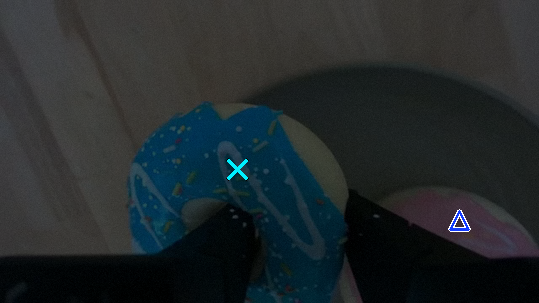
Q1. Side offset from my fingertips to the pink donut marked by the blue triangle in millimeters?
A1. 66 millimetres to the right.

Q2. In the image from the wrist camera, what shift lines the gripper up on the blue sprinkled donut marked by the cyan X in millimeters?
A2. 20 millimetres to the left / 24 millimetres up.

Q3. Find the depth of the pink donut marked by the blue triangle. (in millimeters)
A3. About 109 millimetres.

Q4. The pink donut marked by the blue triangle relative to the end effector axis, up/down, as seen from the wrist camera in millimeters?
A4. 9 millimetres down.

